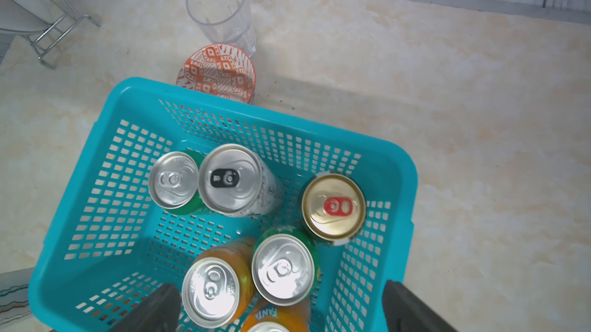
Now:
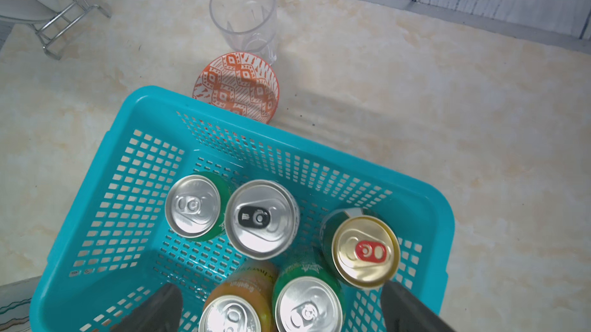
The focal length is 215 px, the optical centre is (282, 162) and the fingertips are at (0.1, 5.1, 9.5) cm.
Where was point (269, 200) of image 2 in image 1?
[238, 162]
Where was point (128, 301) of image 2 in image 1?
[122, 284]
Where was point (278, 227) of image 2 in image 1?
[246, 185]
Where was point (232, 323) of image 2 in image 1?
[213, 283]
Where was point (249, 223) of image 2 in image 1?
[220, 184]
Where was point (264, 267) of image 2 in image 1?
[247, 240]
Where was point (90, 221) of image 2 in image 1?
[82, 207]
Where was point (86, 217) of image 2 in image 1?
[78, 202]
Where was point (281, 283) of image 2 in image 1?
[258, 244]
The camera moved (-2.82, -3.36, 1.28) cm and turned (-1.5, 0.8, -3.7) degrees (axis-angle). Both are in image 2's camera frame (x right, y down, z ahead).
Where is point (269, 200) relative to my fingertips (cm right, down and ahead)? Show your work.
Match in image 1: (238, 162)
Lens distortion: small
With the camera's turn undone = (238, 162) rotated by (1.5, -0.8, 3.7) degrees = (235, 153)
Parallax in y = 153 - 200 = -47 px
Pixels from centre = 153 - 162 = -9 px
Depth = (focal length * move down - pixels from centre * move ahead) / parallax = (215 * (-3.36) - (-9) * 1.28) / (-47) = (-722.4 - (-11.52)) / (-47) = -710.88 / (-47) = 15.1 cm
Right of the camera: about -0.9 cm
Down from the camera: about 2.5 cm
Offset = (right, down, depth) - fingertips = (-0.9, 2.5, 15.1) - (0.1, 5.1, 9.5) = (-1.0, -2.6, 5.6) cm
Is that point where the fingertips would close? no
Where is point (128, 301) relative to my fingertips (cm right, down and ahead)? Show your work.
Match in image 1: (122, 284)
Lens distortion: small
With the camera's turn undone = (122, 284) rotated by (1.5, -0.8, 3.7) degrees = (112, 267)
Parallax in y = 267 - 301 = -34 px
Pixels from centre = 267 - 162 = 105 px
Depth = (focal length * move down - pixels from centre * move ahead) / parallax = (215 * (-3.36) - 105 * 1.28) / (-34) = (-722.4 - 134.4) / (-34) = -856.8 / (-34) = 25.2 cm
Right of the camera: about -18.1 cm
Down from the camera: about 15.2 cm
Offset = (right, down, depth) - fingertips = (-18.1, 15.2, 25.2) - (0.1, 5.1, 9.5) = (-18.2, 10.1, 15.7) cm
Is that point where the fingertips would close? no
